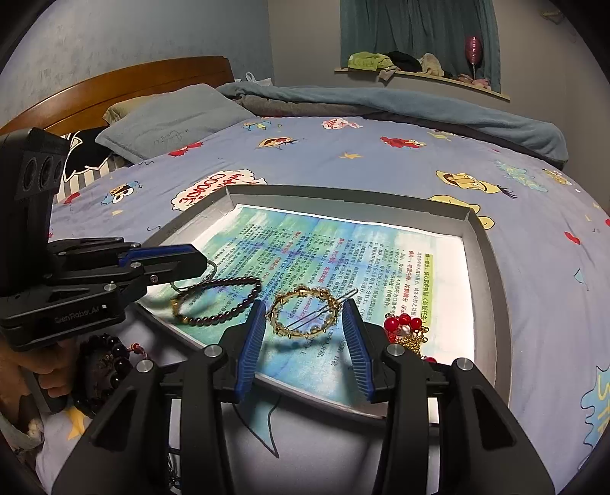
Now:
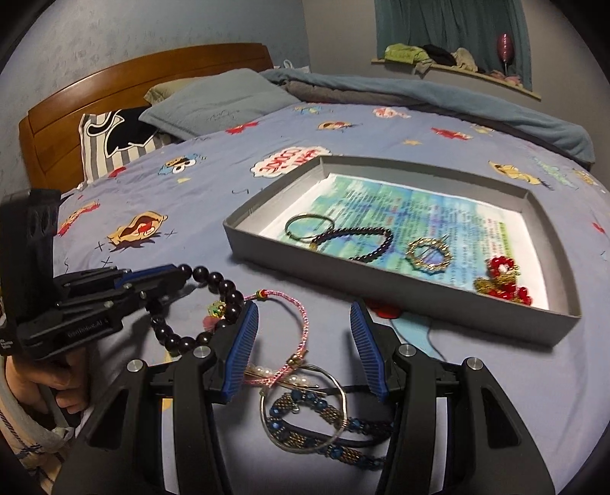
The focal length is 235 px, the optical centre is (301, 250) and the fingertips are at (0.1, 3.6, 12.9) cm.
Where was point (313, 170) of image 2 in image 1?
[219, 203]
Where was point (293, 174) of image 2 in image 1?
[193, 210]
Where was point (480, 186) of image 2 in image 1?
[407, 209]
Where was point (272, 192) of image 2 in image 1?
[167, 232]
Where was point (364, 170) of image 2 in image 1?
[269, 199]
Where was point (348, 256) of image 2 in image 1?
[212, 313]
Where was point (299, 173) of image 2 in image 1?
[201, 207]
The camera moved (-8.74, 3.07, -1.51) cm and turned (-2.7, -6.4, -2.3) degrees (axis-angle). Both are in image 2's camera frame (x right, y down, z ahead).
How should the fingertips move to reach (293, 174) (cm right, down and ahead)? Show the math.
Match in image 1: (193, 210)
Lens distortion: too large to triangulate
Depth ≈ 27.8 cm
Right of the camera ≈ -1.0 cm
Down from the camera ≈ -9.3 cm
From the fingertips = (right, down, depth) - fingertips = (-1.0, -9.3, 27.8) - (0.1, 3.6, 12.9) = (-1.1, -12.9, 14.9) cm
Between the fingers? no
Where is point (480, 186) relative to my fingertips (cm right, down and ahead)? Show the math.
Match in image 1: (407, 209)
Lens distortion: too large to triangulate
Depth ≈ 21.1 cm
Right of the camera ≈ 21.2 cm
Down from the camera ≈ -7.6 cm
From the fingertips = (right, down, depth) - fingertips = (21.2, -7.6, 21.1) - (0.1, 3.6, 12.9) = (21.1, -11.2, 8.2) cm
Between the fingers? no
